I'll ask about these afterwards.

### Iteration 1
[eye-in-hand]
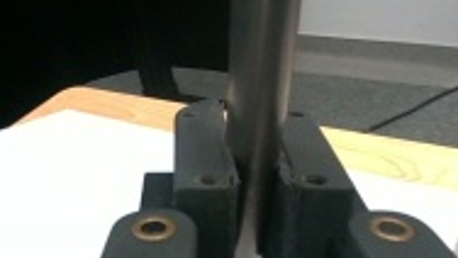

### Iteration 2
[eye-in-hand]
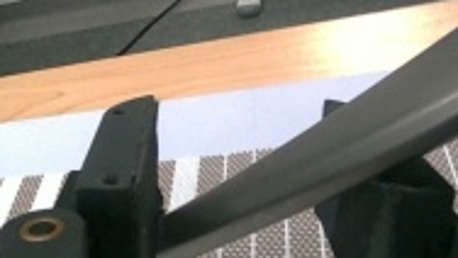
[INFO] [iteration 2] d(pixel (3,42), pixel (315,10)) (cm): 105.5
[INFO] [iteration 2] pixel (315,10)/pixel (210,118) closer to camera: pixel (210,118)
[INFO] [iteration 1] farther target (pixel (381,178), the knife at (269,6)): pixel (381,178)
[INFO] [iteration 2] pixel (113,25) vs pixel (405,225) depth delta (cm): 159.6
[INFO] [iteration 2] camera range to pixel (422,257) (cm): 7.8
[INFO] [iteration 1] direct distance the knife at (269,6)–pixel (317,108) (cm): 166.4
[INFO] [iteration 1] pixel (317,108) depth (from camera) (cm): 171.4
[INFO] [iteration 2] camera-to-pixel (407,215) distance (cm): 7.6
